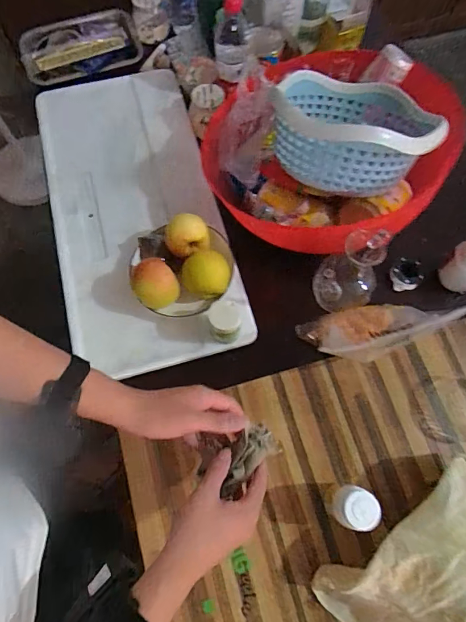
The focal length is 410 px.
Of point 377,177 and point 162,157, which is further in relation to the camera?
point 162,157

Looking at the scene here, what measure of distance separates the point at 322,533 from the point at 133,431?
336 millimetres

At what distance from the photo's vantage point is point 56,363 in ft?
1.336

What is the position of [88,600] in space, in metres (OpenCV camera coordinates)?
(-0.135, 0.270, 0.383)

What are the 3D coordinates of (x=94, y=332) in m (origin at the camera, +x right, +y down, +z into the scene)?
(-0.231, 0.036, 0.680)

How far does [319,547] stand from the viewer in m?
0.577

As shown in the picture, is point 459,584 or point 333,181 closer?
point 459,584

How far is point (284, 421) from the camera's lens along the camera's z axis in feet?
2.112

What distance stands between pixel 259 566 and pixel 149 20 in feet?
3.593

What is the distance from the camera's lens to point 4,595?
1.330 feet

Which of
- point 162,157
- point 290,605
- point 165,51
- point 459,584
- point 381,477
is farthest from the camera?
point 165,51

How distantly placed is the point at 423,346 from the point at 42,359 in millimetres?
578

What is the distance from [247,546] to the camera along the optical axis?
57.9cm

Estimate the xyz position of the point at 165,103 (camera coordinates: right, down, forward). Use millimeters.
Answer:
(-139, -425, 838)

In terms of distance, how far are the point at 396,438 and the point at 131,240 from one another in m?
0.557

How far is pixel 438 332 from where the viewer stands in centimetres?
69.1

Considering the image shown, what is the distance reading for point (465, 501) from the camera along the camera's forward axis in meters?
0.523

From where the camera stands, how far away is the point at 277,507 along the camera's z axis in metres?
0.595

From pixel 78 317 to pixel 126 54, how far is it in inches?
24.35

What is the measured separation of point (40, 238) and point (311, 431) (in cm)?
148.9

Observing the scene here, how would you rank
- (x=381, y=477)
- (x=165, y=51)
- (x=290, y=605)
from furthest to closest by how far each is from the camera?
(x=165, y=51) → (x=381, y=477) → (x=290, y=605)

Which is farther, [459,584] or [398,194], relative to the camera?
[398,194]

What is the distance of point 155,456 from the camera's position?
62.4 cm
